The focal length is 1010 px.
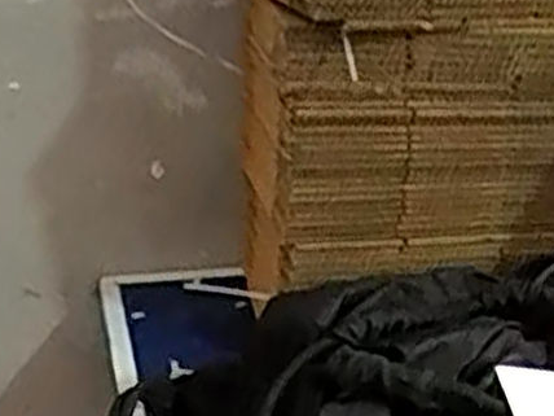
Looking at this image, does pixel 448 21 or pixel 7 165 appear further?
pixel 7 165

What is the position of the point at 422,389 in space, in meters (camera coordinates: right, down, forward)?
(0.095, 0.119, 0.649)

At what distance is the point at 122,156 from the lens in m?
1.124

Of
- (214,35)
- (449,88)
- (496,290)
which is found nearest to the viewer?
(496,290)

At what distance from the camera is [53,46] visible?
3.548ft

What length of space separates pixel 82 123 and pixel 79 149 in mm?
29

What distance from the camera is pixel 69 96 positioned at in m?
1.102

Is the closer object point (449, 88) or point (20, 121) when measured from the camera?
point (449, 88)

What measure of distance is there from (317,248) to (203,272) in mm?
239

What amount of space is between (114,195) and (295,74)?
1.106 feet

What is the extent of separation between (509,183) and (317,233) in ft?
0.651

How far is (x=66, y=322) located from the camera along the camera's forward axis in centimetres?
116.0

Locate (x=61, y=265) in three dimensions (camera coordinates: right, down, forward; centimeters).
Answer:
(-23.8, 6.4, 114.5)

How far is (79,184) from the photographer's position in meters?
1.128

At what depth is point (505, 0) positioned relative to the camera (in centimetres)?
86.5

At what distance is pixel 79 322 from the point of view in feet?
3.818

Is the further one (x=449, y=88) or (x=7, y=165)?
(x=7, y=165)

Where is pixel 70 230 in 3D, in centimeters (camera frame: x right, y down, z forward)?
(-22.6, 2.5, 114.0)

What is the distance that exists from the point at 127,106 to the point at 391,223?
345 mm

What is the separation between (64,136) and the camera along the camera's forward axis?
1114 mm

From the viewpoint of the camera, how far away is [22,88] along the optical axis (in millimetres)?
1087

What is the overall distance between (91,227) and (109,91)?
15.3 cm

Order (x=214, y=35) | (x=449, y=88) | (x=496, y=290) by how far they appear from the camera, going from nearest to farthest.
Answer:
(x=496, y=290)
(x=449, y=88)
(x=214, y=35)
